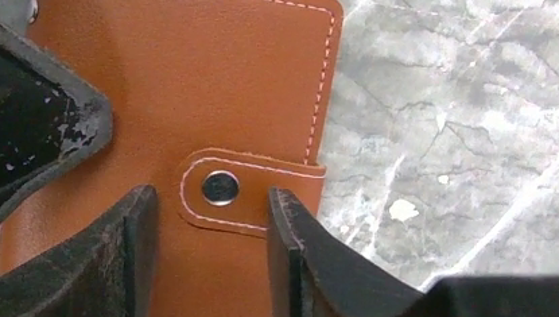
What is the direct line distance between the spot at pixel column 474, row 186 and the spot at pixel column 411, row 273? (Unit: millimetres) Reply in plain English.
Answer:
A straight line from the spot at pixel column 474, row 186 to the spot at pixel column 411, row 273 would be 32 millimetres long.
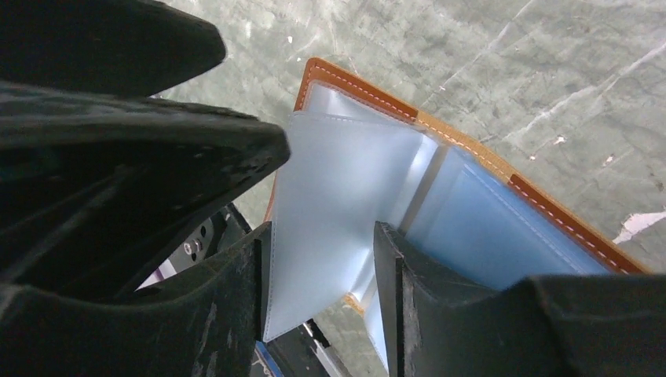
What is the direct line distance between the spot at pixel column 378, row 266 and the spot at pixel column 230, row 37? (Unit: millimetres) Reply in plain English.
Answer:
A straight line from the spot at pixel column 378, row 266 to the spot at pixel column 230, row 37 would be 154 millimetres long.
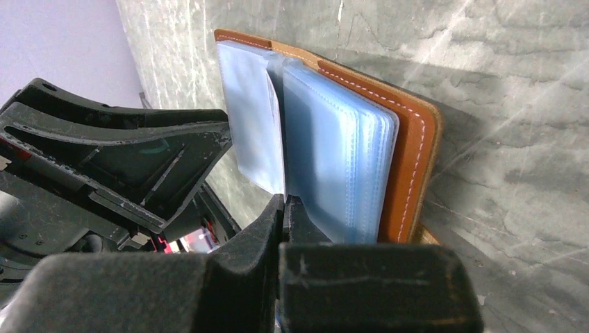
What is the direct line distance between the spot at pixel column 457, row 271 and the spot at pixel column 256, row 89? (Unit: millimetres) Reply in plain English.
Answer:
A straight line from the spot at pixel column 457, row 271 to the spot at pixel column 256, row 89 would be 141 millimetres long.
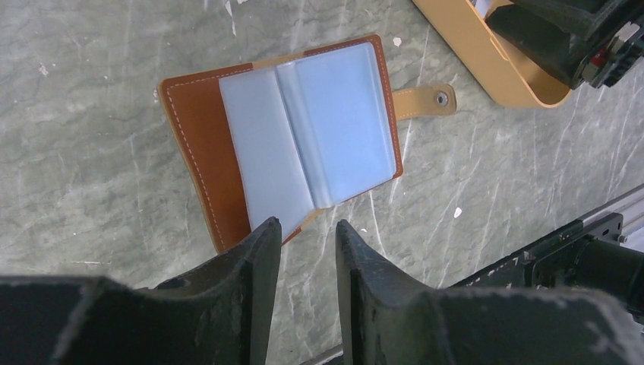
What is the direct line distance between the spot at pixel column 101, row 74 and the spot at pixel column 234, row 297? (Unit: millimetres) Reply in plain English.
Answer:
A straight line from the spot at pixel column 101, row 74 to the spot at pixel column 234, row 297 would be 151 millimetres long.
